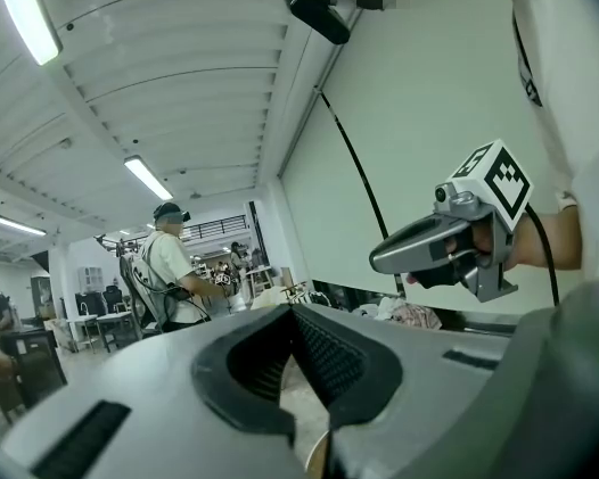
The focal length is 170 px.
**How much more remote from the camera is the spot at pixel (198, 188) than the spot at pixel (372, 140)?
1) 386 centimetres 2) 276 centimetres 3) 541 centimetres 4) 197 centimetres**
4)

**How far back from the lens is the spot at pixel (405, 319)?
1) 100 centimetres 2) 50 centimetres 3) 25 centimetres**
1)

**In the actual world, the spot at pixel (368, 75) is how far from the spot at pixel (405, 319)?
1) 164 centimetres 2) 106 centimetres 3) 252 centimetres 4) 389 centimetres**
1)

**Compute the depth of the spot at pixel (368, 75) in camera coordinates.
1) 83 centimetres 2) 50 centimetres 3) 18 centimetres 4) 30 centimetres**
1)

